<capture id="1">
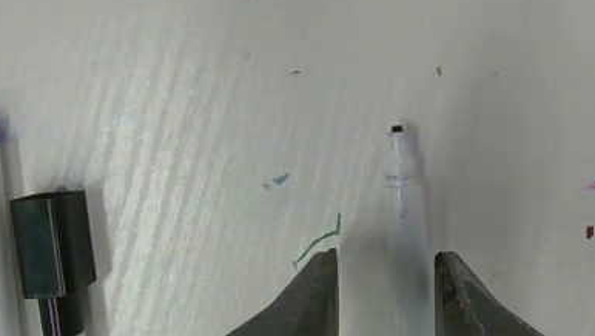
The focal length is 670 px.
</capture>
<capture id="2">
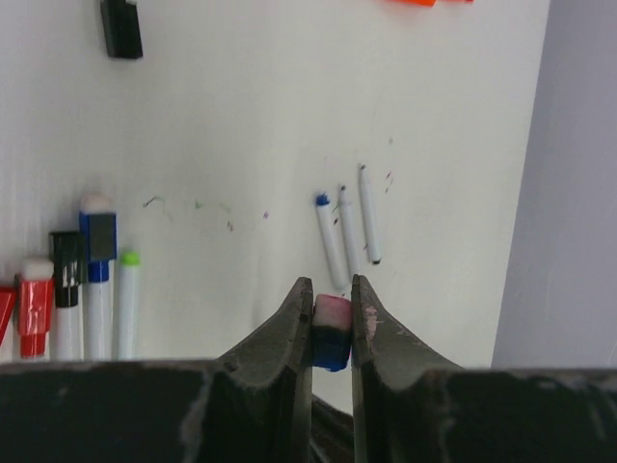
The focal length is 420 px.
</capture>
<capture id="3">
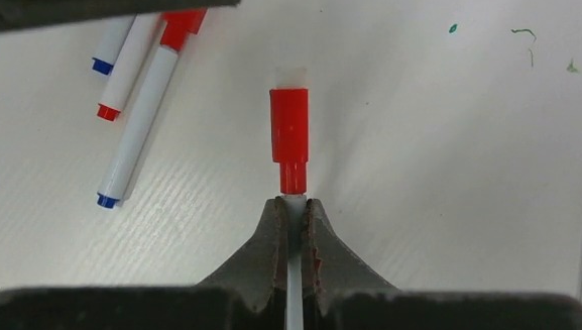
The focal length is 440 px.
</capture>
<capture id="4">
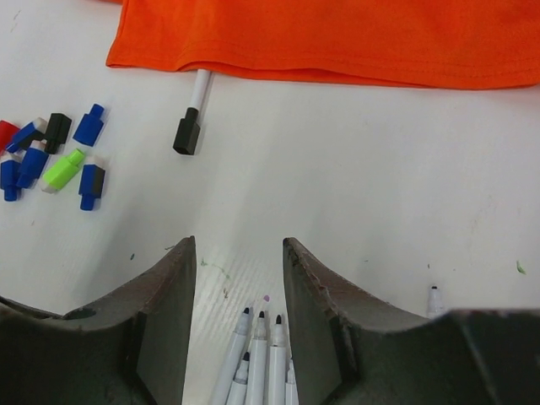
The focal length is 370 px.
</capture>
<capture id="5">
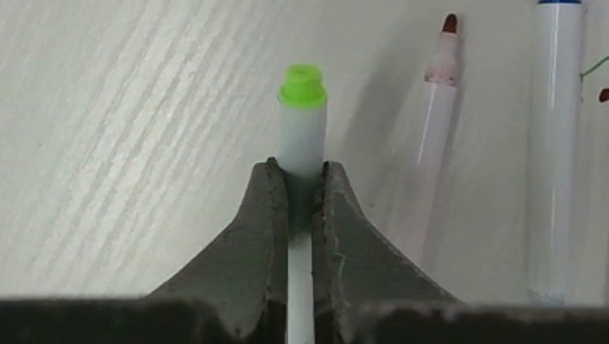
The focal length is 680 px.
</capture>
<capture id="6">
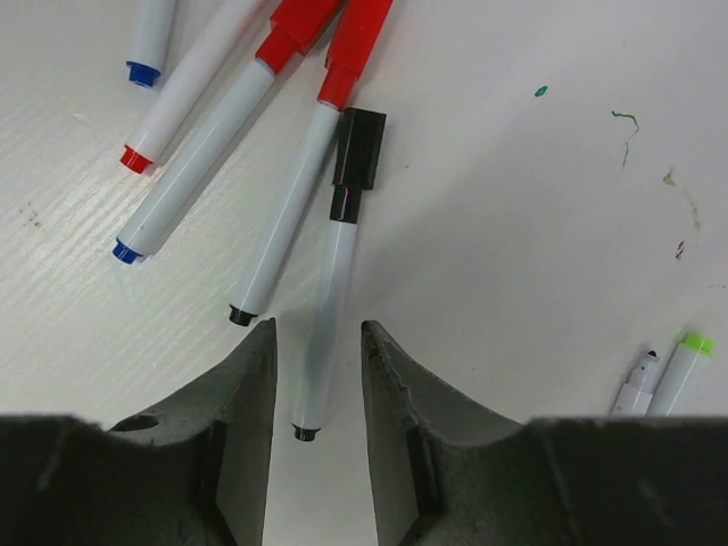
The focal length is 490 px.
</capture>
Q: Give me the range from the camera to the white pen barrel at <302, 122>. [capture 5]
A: 5 in
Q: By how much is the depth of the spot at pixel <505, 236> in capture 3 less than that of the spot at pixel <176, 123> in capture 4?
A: 4 in
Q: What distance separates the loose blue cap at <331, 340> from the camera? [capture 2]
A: 5 in
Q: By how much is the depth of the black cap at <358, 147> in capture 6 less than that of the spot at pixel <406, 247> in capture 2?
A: 9 in
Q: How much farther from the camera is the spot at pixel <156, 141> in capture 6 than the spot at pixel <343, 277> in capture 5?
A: 2 in
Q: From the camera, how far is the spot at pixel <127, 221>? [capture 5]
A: 7 in
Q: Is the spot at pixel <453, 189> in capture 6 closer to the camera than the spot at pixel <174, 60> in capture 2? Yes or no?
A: yes
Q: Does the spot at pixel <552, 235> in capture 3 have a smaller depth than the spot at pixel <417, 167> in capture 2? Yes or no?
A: yes
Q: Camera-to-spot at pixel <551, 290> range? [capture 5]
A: 6 in
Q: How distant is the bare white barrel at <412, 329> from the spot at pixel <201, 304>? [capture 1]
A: 2 in
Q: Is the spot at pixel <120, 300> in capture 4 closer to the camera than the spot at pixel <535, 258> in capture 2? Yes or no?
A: yes
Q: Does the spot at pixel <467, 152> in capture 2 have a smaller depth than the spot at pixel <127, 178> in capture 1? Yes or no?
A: no
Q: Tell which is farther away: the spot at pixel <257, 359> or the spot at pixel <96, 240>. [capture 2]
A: the spot at pixel <96, 240>
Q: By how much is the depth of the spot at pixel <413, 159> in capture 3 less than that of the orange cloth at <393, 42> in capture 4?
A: 2 in
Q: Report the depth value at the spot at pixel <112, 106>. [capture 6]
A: 6 in
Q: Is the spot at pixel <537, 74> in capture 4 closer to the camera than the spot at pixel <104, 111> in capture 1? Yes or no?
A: no
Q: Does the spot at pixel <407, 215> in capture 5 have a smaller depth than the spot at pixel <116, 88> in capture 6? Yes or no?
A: no
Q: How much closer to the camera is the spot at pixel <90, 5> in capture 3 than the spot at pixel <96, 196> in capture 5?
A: 5 in
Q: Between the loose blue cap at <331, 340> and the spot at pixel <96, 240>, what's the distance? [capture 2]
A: 5 in
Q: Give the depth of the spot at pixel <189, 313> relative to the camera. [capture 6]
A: 6 in
